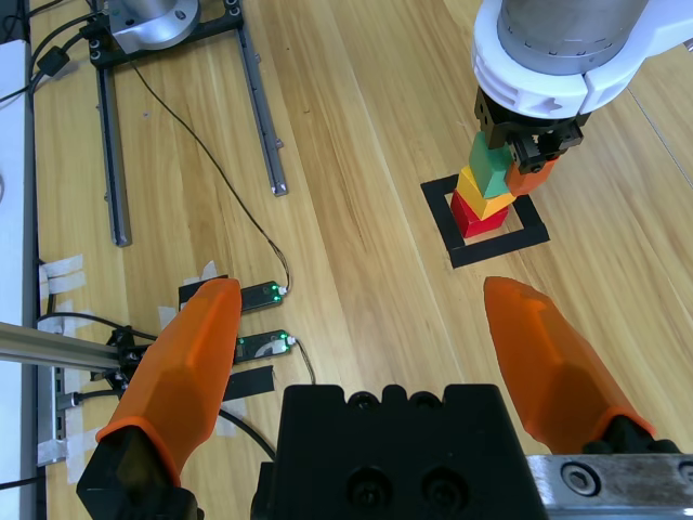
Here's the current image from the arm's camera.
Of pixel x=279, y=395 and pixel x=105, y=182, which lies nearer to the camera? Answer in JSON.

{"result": "pixel x=279, y=395"}

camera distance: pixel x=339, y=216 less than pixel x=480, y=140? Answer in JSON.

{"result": false}

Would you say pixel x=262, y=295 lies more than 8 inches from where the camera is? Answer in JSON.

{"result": true}

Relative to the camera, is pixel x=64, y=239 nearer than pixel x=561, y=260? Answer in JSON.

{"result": false}

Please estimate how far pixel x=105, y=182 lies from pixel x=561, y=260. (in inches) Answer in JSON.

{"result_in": 20.6}

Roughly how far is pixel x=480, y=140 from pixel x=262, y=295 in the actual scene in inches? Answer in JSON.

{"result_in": 9.8}

